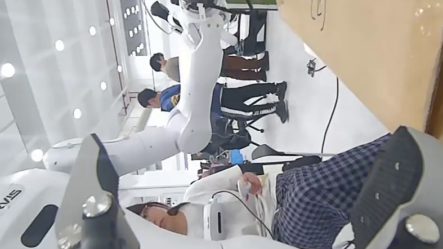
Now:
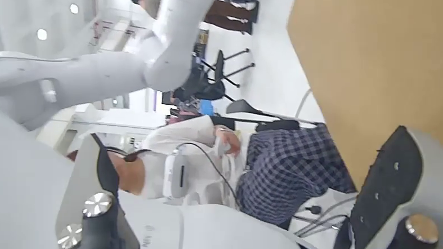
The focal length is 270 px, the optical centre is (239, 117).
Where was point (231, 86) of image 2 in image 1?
[255, 132]
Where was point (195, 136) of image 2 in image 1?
[227, 184]
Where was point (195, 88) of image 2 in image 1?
[221, 140]
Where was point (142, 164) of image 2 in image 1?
[183, 216]
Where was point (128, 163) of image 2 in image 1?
[171, 216]
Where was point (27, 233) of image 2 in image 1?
out of view
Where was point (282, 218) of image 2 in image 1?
out of view
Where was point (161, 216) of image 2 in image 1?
out of view
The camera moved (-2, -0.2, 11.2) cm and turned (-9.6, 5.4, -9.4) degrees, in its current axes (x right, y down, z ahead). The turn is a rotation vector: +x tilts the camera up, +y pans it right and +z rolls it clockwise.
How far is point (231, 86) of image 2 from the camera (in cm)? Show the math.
In image 1: (255, 132)
Lens distortion: small
With the camera's turn undone = (255, 132) rotated by (9.6, -5.4, 9.4) degrees = (231, 87)
Shift in y = 87 − 86 = 1 px, too small to triangulate
Depth by eye ≈ 372.1 cm
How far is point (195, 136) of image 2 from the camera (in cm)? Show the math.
In image 1: (227, 184)
Lens distortion: small
With the camera's turn undone = (227, 184) rotated by (9.6, -5.4, 9.4) degrees = (195, 133)
Shift in y = 133 − 136 = -3 px, too small to triangulate
Depth by eye ≈ 106.6 cm
